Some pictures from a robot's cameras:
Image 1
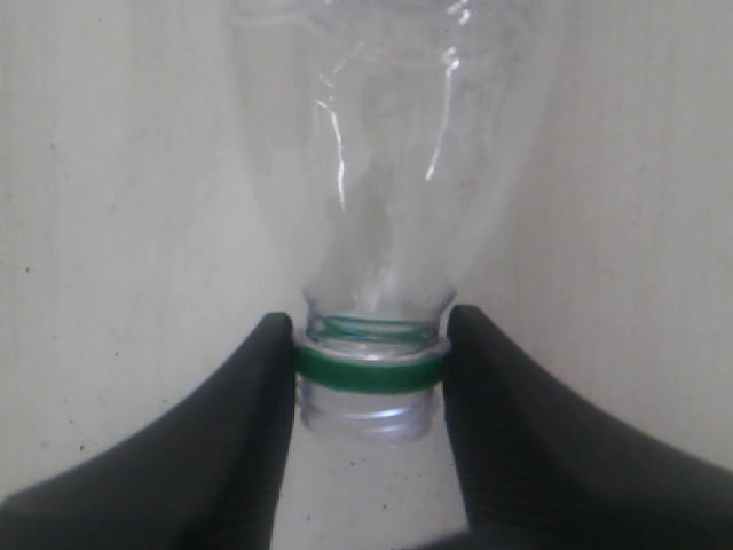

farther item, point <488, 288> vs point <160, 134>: point <160, 134>
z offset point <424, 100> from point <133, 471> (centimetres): 8.9
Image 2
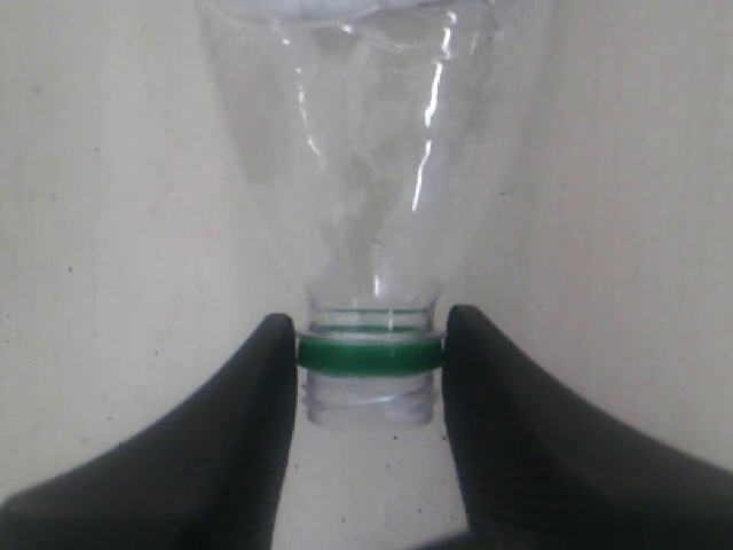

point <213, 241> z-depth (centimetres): 17.5
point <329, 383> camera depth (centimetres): 11.5
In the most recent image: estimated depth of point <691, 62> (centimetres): 13.5
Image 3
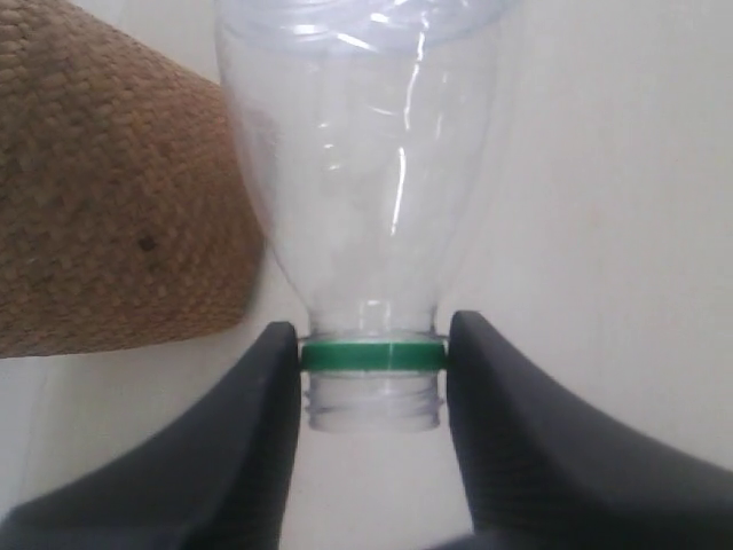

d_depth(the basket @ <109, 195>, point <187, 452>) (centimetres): 20.0
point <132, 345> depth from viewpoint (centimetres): 35.6
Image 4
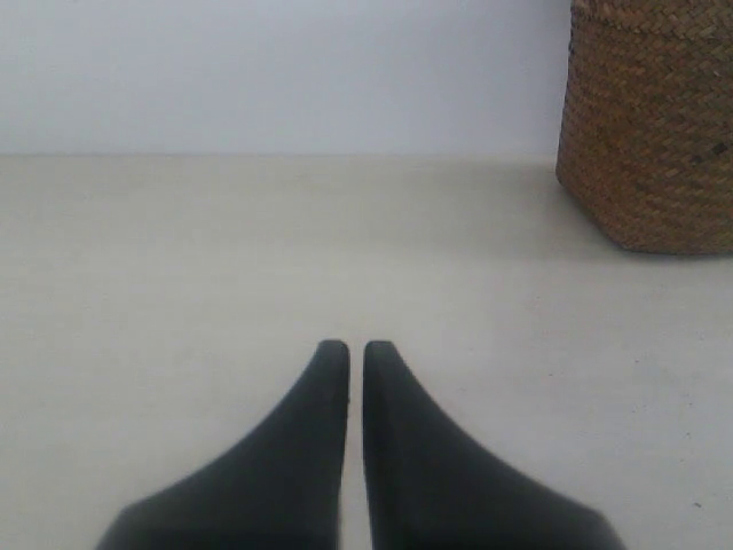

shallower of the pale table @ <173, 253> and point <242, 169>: pale table @ <173, 253>
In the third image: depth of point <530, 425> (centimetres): 8.0
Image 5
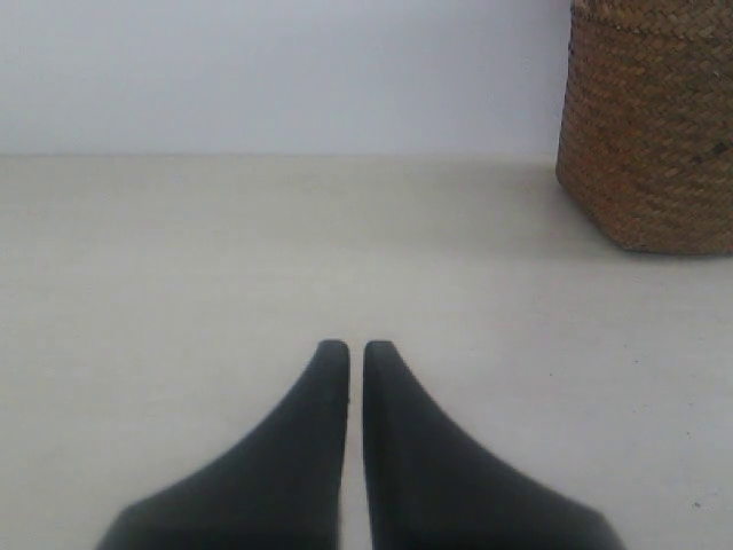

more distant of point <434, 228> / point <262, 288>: point <434, 228>
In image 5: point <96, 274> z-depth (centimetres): 46.3
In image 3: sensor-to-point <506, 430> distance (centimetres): 8.8
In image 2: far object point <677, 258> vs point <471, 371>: point <677, 258>
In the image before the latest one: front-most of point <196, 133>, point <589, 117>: point <589, 117>
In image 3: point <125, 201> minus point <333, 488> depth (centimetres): -4.6
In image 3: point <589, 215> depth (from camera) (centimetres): 29.9
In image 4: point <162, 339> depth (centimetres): 39.7
